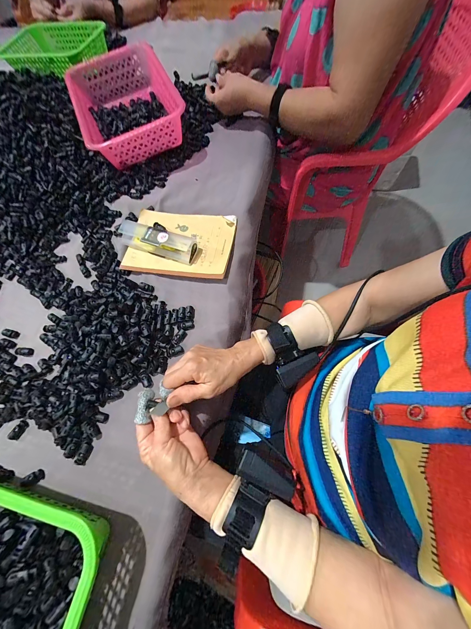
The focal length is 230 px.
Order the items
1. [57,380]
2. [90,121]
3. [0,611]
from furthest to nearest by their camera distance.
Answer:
[90,121] → [57,380] → [0,611]

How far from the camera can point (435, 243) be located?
1.262 m

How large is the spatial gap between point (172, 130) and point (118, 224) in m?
0.229

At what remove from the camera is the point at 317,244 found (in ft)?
3.637

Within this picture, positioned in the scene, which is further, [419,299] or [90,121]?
[90,121]

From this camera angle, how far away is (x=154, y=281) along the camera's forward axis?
1.434 ft

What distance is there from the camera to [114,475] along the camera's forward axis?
326mm

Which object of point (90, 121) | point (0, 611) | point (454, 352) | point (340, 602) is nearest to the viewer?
point (454, 352)

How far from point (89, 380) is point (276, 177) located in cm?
62.0

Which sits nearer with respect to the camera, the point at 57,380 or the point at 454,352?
the point at 454,352

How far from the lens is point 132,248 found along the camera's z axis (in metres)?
0.460

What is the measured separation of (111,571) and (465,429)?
0.417 metres

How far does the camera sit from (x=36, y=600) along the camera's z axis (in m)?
0.241

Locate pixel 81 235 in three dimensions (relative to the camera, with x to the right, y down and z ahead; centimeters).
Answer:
(-33.6, -17.1, 50.3)

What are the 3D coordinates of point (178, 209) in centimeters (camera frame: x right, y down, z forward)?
(-12.2, -22.5, 49.3)

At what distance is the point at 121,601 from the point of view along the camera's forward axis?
0.274m

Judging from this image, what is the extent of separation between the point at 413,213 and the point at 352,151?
0.972m

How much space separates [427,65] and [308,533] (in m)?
0.938

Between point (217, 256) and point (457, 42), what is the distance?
76.2 centimetres

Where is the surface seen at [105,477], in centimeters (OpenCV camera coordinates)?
(-18.4, 23.0, 32.6)

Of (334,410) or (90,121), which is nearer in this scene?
(334,410)

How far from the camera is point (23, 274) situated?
0.467m

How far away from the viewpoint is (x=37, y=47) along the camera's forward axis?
712 millimetres
